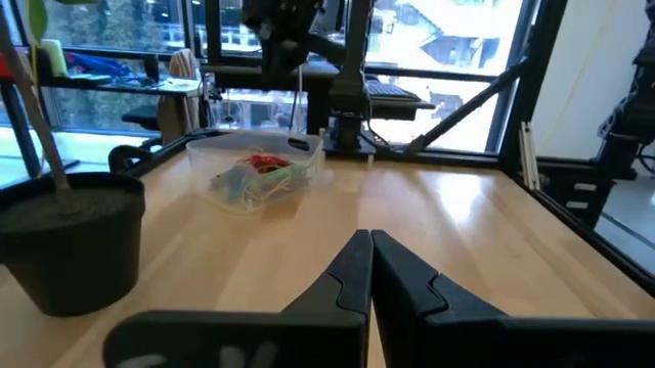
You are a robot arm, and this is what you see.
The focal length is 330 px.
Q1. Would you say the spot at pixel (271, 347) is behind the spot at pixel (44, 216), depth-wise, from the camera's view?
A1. nope

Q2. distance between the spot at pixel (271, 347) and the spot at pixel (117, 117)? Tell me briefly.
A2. Approximately 413.7 cm.

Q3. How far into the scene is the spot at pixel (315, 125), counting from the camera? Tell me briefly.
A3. 106.5 cm.

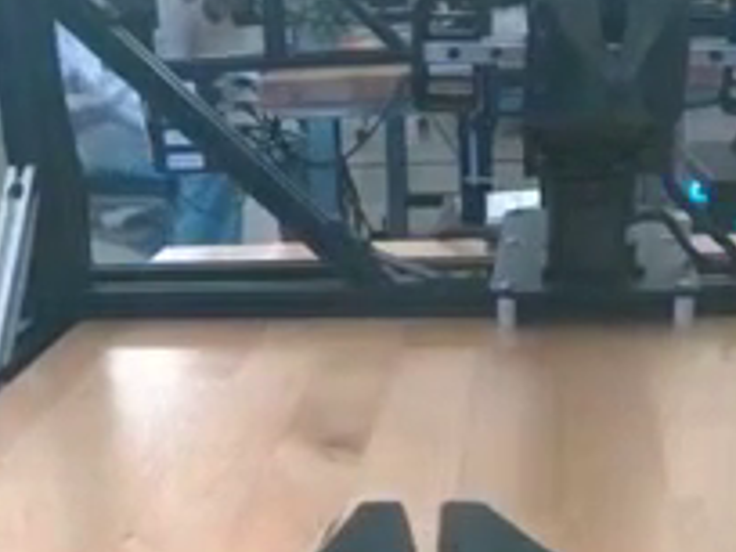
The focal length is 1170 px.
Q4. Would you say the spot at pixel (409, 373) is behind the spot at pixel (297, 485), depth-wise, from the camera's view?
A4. yep

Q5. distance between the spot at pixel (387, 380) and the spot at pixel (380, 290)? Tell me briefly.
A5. Approximately 11.6 cm.

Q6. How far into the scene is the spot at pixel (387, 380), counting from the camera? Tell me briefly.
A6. 66.5 cm.

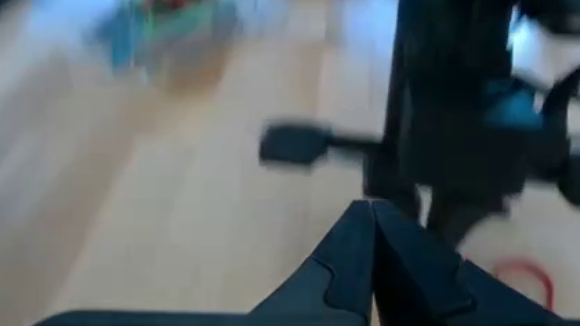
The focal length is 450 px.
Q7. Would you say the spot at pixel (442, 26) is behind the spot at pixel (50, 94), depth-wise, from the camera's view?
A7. nope

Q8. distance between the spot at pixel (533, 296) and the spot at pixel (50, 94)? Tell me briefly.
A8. Approximately 41.0 cm.

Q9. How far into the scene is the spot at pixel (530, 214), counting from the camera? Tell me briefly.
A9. 29.8 cm.

